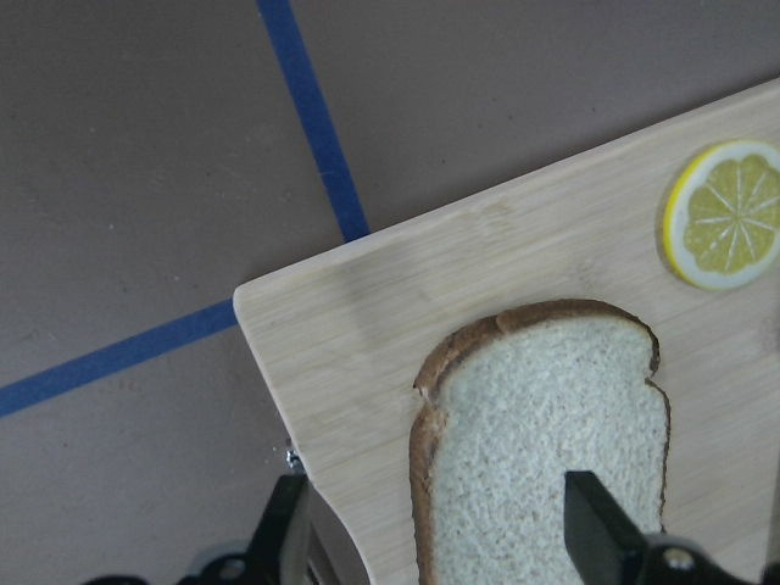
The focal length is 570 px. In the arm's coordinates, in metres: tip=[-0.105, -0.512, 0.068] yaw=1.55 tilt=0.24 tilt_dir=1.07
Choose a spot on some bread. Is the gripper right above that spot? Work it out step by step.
Bread: pixel (540, 390)
Going straight down, the gripper lands at: (393, 417)
Gap right in the image ≈ 0.053 m
Gap up in the image ≈ 0.009 m
Image right, in the arm's axes = (cos(yaw), sin(yaw)) = (cos(1.55), sin(1.55)) = (0.021, 1.000)
Image up, in the arm's axes = (-sin(yaw), cos(yaw)) = (-1.000, 0.021)
Move = gap right · image right + gap up · image up = 0.053 · (0.021, 1.000) + 0.009 · (-1.000, 0.021) = (-0.008, 0.053) m
New position = tip + move = (-0.105, -0.512) + (-0.008, 0.053) = (-0.113, -0.459) m
Distance to move = √((-0.008)² + 0.053²) = 0.054 m
Lined up (within 0.02 m)? 0.054 ≥ 0.02, so no
